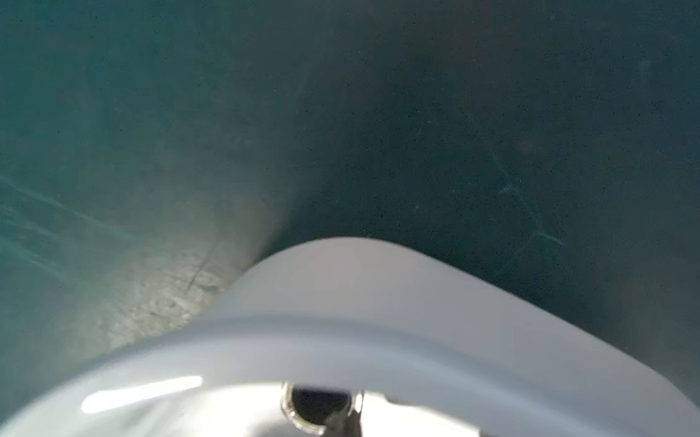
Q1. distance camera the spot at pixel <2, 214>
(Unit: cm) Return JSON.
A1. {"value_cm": 11.9}

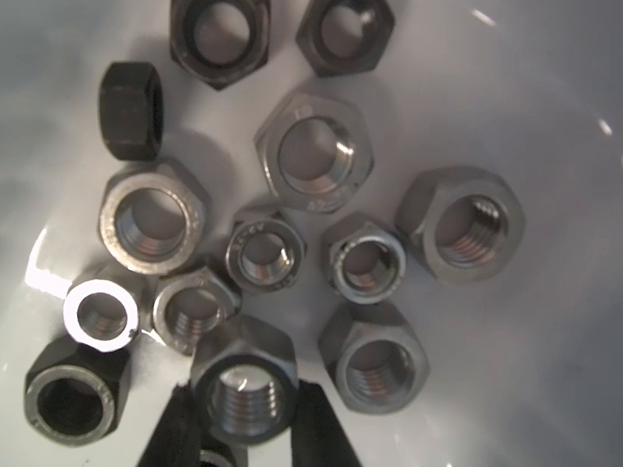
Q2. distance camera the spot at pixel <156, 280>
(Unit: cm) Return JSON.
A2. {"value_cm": 9.5}

